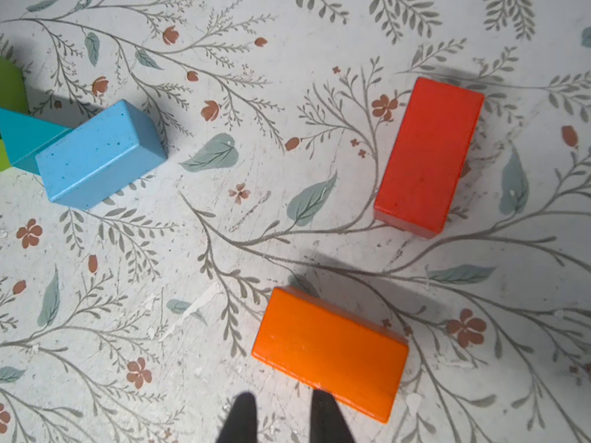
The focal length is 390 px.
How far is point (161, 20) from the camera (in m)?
0.247
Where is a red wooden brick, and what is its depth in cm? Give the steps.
Position in the image: (429, 156)
Edges: (394, 146), (462, 169)
Size in the image = √((462 − 394)² + (169 − 146)²) = 72 px
True size ≈ 2.9 cm
Distance from the camera = focal length × true size / size in the image = 390 × 2.9 / 72 = 15.7 cm
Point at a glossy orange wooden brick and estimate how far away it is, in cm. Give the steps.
Position in the image: (329, 353)
Edges: (261, 321), (400, 383)
Size in the image = √((400 − 261)² + (383 − 321)²) = 152 px
True size ≈ 6.0 cm
Distance from the camera = focal length × true size / size in the image = 390 × 6.0 / 152 = 15.4 cm
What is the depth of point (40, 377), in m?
0.216
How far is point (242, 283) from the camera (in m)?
0.203
